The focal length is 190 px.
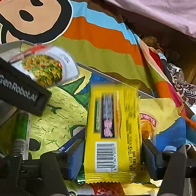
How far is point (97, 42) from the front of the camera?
0.46 m

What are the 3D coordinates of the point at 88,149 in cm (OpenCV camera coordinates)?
(-0.7, 3.8, 13.7)

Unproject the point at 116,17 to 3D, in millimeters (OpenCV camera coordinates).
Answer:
(59, -268, 590)

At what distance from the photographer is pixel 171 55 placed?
2.510 ft

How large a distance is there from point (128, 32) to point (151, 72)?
0.19 metres

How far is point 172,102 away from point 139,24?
45.3cm

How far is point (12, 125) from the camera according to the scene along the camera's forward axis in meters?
0.20

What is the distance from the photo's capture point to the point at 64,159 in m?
0.10

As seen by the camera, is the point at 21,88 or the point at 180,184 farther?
the point at 21,88

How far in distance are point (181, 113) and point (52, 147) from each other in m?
0.23

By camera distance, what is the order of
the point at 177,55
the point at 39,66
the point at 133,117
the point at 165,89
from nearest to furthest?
the point at 133,117
the point at 39,66
the point at 165,89
the point at 177,55

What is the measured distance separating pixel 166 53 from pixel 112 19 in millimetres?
342

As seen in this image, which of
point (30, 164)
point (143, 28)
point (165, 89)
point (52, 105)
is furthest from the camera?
point (143, 28)

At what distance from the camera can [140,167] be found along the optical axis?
12.7 centimetres

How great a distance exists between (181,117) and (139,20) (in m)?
0.49

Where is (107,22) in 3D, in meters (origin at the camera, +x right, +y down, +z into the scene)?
(0.025, -0.224, 0.530)

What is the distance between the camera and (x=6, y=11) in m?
0.41

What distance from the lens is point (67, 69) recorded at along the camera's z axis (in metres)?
0.20

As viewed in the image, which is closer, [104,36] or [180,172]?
[180,172]

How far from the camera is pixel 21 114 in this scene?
0.21 m

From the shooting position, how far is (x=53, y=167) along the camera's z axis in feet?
0.26

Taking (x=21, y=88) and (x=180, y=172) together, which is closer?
(x=180, y=172)

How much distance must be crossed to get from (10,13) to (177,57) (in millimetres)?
665
